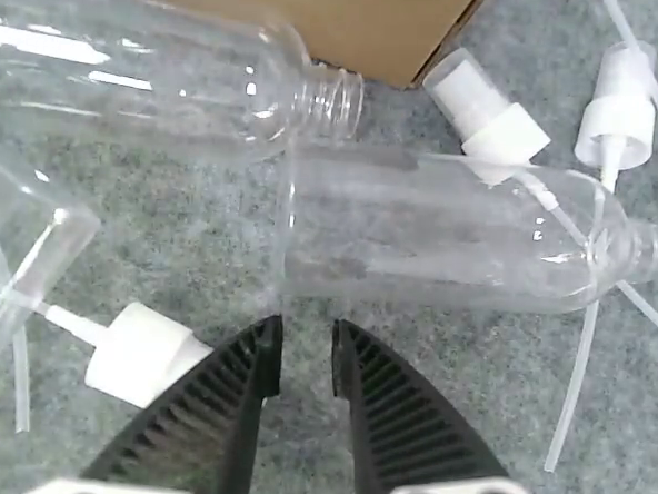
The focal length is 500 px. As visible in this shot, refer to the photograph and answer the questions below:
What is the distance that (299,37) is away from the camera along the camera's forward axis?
0.530ft

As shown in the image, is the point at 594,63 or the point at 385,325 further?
the point at 594,63

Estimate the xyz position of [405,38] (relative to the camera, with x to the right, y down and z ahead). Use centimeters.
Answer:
(2.3, -6.3, 15.3)

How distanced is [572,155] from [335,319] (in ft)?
0.338

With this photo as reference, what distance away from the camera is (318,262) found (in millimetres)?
145

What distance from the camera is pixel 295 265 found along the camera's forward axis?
14.6 centimetres

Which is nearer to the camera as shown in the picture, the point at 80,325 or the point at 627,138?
the point at 80,325

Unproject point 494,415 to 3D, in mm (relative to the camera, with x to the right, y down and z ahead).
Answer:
(51, 52, 153)

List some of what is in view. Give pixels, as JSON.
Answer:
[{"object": "clear plastic bottle", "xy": [451, 237]}]

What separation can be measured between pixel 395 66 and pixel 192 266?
0.091 m

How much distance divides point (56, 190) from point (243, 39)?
7.3 centimetres

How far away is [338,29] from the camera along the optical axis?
0.509 feet

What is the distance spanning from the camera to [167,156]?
0.149 metres

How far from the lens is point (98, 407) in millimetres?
134

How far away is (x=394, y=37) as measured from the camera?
0.505ft

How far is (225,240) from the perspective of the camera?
0.148 metres

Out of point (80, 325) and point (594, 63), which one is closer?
point (80, 325)

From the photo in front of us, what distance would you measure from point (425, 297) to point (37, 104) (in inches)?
4.96
